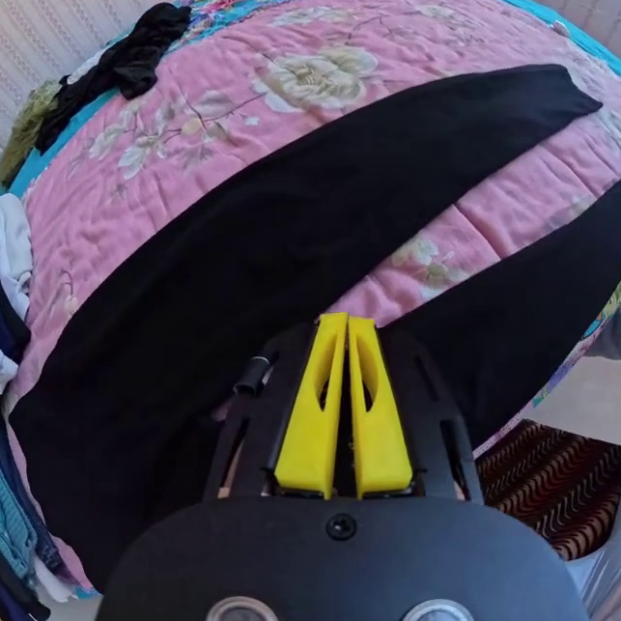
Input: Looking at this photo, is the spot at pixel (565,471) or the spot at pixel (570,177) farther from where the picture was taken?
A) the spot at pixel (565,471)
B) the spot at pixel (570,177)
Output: A
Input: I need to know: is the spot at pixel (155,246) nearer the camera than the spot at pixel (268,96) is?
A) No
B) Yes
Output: B
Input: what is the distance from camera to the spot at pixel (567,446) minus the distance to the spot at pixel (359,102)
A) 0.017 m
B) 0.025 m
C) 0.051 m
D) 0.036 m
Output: C
